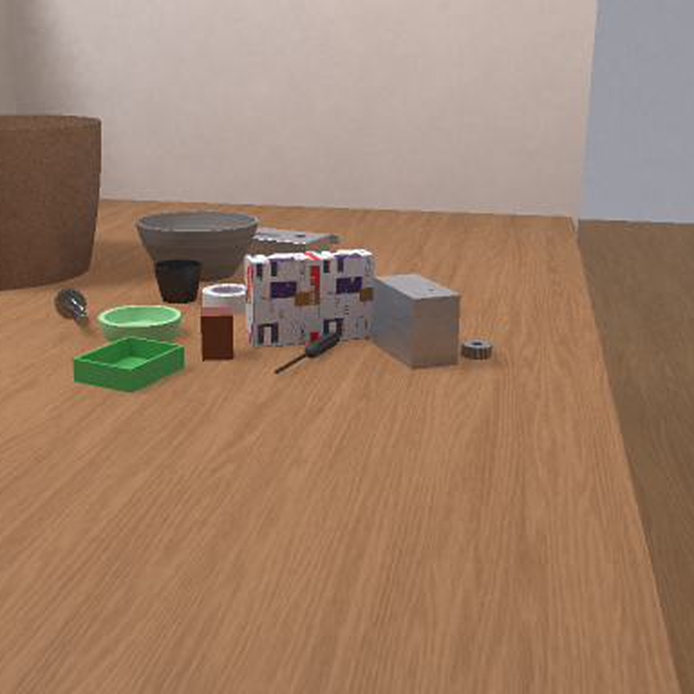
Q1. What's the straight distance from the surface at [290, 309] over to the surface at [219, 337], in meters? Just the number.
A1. 0.07

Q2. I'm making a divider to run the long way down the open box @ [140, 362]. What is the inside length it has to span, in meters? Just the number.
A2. 0.06

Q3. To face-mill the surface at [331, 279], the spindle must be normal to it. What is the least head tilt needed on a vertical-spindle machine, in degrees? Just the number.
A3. 90

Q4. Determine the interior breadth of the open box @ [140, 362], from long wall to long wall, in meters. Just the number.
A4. 0.05

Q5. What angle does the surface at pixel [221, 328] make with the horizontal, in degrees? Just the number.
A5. 90

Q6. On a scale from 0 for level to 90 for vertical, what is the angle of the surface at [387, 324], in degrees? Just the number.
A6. 90

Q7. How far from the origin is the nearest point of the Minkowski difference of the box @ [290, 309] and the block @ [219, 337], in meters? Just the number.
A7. 0.02

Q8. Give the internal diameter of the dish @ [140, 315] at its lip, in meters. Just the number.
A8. 0.06

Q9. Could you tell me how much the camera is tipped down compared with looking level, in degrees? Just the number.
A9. 17

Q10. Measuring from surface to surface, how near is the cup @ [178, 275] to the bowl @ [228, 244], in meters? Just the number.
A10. 0.03

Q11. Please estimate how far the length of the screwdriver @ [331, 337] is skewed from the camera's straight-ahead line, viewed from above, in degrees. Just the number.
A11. 24

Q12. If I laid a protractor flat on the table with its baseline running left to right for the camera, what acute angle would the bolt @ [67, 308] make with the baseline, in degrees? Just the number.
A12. 65

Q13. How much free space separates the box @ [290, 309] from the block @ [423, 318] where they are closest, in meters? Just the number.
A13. 0.01

